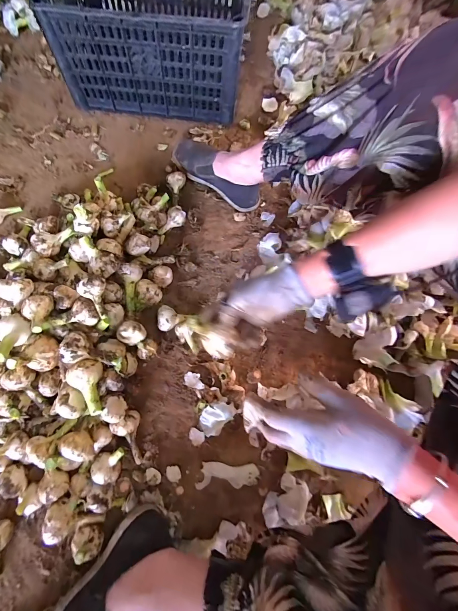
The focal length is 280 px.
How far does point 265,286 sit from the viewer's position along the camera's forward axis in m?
0.40

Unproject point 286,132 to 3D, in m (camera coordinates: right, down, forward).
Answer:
(0.094, -0.309, 0.523)

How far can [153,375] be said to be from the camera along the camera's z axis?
582 millimetres

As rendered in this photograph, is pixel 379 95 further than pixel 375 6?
No

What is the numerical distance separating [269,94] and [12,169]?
71.6cm

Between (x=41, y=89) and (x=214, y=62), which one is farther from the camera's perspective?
(x=41, y=89)

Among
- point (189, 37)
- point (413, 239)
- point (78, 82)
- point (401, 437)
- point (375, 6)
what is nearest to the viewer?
point (401, 437)

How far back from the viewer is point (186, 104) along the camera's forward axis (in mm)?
713

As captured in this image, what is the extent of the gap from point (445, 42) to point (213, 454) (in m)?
0.66

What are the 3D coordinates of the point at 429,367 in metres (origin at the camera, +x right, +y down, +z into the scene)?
(0.385, 0.124, 0.601)

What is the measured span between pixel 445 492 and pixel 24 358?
21.65 inches

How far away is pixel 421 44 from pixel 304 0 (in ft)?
2.61

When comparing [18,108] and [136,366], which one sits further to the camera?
[18,108]

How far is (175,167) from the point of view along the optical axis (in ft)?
2.40

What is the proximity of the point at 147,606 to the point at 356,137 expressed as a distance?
73.5 centimetres

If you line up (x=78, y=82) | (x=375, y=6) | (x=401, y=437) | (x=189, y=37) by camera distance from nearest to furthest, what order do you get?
(x=401, y=437) → (x=189, y=37) → (x=78, y=82) → (x=375, y=6)

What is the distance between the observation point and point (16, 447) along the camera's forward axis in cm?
45.5

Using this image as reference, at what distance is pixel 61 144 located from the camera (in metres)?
0.69

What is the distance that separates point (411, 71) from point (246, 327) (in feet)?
1.21

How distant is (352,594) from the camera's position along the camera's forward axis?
35.6 cm

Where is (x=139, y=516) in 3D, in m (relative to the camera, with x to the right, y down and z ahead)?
(-0.162, 0.368, 0.474)

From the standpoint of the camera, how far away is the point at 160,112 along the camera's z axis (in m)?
0.75

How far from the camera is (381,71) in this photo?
0.38m
